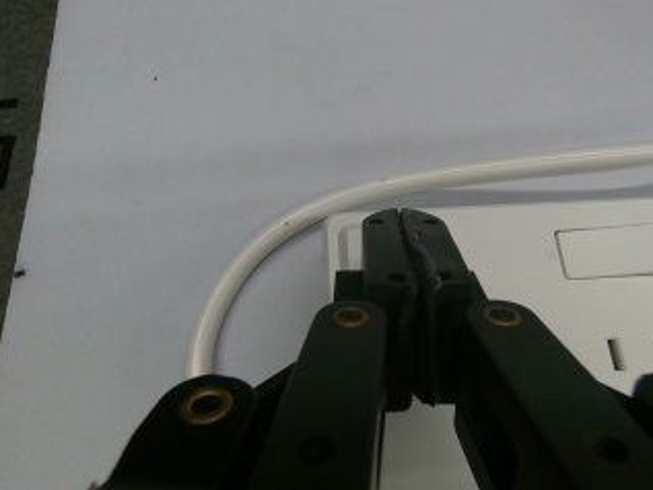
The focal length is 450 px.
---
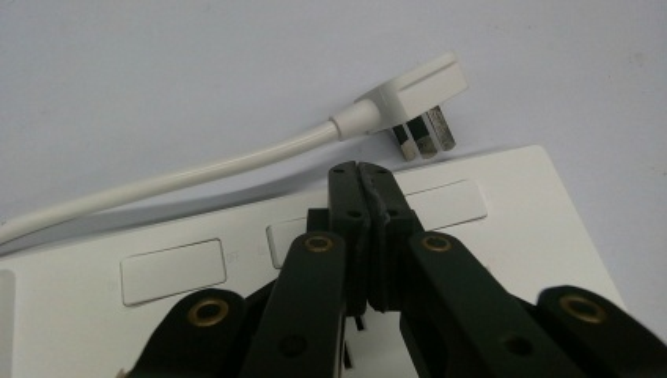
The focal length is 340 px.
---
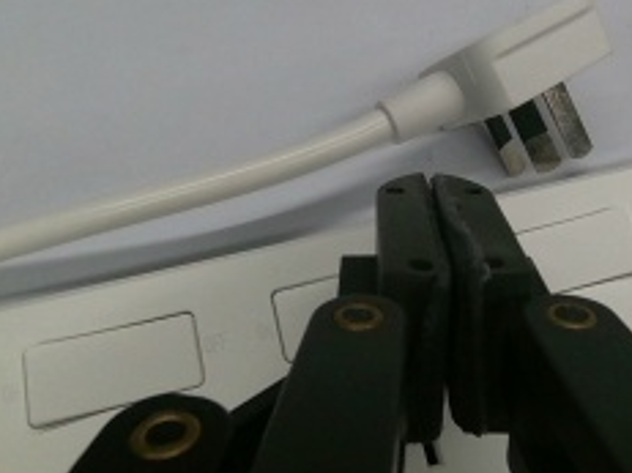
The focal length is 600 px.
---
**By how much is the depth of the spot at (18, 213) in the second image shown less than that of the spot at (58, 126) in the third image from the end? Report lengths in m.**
0.040m

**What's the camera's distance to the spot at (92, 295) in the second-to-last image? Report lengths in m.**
~0.098m

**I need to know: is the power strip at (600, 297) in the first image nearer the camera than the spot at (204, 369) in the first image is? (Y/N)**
Y

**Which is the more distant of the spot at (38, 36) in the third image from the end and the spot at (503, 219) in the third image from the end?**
The spot at (38, 36) in the third image from the end

